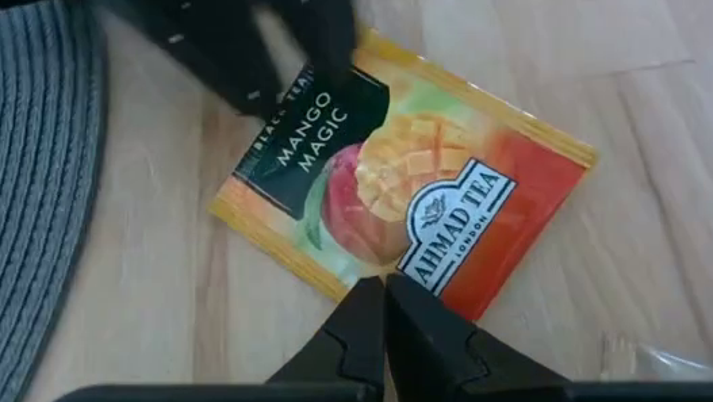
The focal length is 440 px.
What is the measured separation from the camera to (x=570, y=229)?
0.092 metres

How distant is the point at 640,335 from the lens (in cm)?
8.5

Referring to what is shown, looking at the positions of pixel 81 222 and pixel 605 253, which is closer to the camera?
pixel 605 253

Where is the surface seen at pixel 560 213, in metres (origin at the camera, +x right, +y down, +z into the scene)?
(0.043, 0.003, 0.093)

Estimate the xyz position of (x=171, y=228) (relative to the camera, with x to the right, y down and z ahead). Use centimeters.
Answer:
(-4.7, 0.7, 10.9)

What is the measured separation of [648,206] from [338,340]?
0.070 meters

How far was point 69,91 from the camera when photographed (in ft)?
0.407

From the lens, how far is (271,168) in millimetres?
110

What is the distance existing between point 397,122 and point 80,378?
0.098 meters

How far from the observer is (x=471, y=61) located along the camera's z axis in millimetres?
112

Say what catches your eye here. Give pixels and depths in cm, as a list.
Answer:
- glossy printed foil-paper sachet (397, 184): 10.0 cm
- smooth pale wood table (606, 43): 10.9 cm

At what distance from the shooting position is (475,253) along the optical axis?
0.093 metres

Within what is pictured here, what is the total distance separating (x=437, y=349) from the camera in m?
0.068

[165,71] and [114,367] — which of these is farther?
[165,71]

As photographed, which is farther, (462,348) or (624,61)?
(624,61)

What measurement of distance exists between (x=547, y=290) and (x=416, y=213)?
0.031 metres

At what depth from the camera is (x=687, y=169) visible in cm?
9.4

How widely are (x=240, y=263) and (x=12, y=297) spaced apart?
2.43 inches
